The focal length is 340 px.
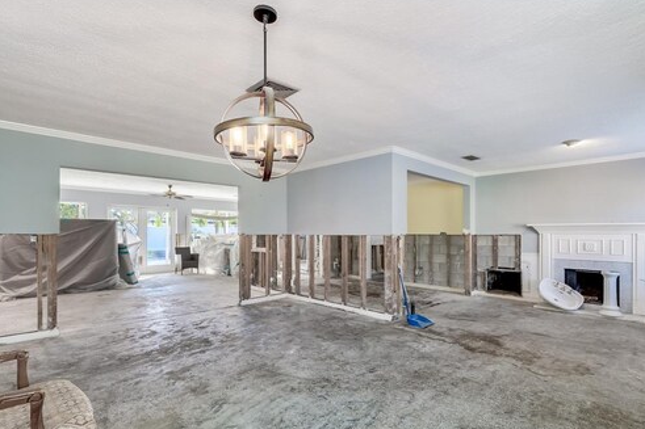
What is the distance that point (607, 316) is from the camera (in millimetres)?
4924

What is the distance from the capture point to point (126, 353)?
3.48 meters

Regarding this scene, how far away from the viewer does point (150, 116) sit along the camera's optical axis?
4.10m

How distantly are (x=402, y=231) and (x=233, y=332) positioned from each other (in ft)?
9.92

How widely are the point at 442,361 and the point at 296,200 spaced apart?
180 inches

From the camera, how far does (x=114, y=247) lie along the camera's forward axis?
7.88 metres

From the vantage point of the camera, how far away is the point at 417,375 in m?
2.86

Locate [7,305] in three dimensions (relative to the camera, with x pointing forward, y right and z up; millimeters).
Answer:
(5971, -5401, -1574)

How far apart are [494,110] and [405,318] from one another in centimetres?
292

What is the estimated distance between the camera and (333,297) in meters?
6.03

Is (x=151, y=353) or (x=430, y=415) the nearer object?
(x=430, y=415)

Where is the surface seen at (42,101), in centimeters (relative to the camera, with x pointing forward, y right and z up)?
(368, -288, 116)

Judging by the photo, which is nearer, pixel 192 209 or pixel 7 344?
pixel 7 344

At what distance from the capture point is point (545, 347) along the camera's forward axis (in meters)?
3.58

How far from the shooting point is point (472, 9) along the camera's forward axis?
6.78 feet

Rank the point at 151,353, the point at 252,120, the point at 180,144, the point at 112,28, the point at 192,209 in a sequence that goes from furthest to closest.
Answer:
the point at 192,209 → the point at 180,144 → the point at 151,353 → the point at 112,28 → the point at 252,120

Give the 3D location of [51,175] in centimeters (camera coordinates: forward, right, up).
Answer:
(473, -362, 51)

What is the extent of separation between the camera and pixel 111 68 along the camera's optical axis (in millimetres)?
2941

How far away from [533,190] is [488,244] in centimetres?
139

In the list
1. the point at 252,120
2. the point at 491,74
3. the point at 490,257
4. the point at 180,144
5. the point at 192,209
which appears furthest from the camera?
the point at 192,209

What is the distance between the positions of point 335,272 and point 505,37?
6743 millimetres

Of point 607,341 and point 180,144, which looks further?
point 180,144

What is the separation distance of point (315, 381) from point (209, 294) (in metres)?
4.67
